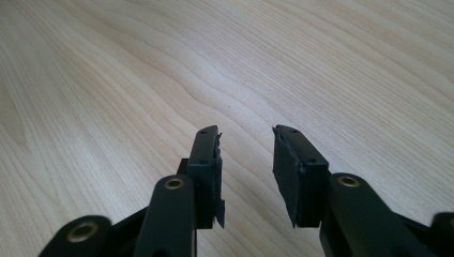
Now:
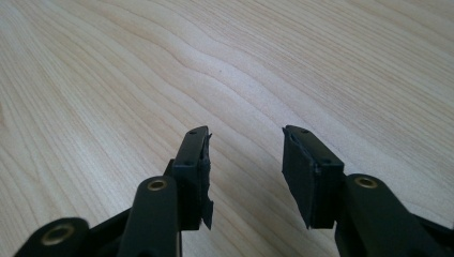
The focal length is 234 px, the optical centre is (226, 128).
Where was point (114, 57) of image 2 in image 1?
[130, 86]
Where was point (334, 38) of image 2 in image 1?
[333, 80]
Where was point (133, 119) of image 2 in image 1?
[147, 148]
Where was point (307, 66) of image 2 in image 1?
[308, 107]
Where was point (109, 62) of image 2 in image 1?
[125, 91]
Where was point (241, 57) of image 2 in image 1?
[248, 94]
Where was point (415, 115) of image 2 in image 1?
[403, 158]
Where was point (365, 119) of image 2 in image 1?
[358, 160]
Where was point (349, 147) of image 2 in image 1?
hidden
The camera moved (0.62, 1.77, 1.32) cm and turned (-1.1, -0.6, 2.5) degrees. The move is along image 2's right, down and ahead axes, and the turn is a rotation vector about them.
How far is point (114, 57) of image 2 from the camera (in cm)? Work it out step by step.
In image 1: (130, 86)
Lens distortion: small
With the camera's turn undone = (130, 86) rotated by (1.1, 0.6, -2.5) degrees = (131, 86)
Parallax in y = 86 − 57 = 29 px
Pixels from centre = 86 − 128 = -42 px
Depth = (focal length × move down − pixels from centre × move ahead) ÷ parallax = (234 × 1.77 − (-42) × 1.32) ÷ 29 = (414.18 − (-55.44)) ÷ 29 = 469.62 ÷ 29 = 16.2 cm
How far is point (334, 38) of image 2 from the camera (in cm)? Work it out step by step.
In image 1: (333, 80)
Lens distortion: small
With the camera's turn undone = (333, 80) rotated by (1.1, 0.6, -2.5) degrees = (334, 70)
Parallax in y = 70 − 38 = 32 px
Pixels from centre = 70 − 128 = -58 px
Depth = (focal length × move down − pixels from centre × move ahead) ÷ parallax = (234 × 1.77 − (-58) × 1.32) ÷ 32 = (414.18 − (-76.56)) ÷ 32 = 490.74 ÷ 32 = 15.3 cm
